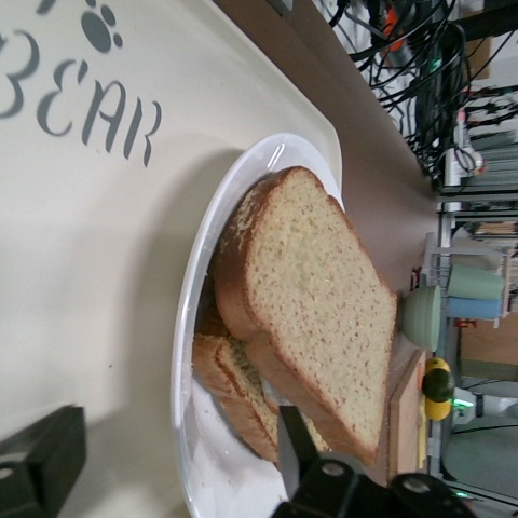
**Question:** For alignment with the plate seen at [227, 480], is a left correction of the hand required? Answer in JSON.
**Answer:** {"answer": false}

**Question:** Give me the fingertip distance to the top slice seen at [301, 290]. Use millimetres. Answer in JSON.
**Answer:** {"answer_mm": 79}

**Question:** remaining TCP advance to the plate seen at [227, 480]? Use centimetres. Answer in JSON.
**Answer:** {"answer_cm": 4.2}

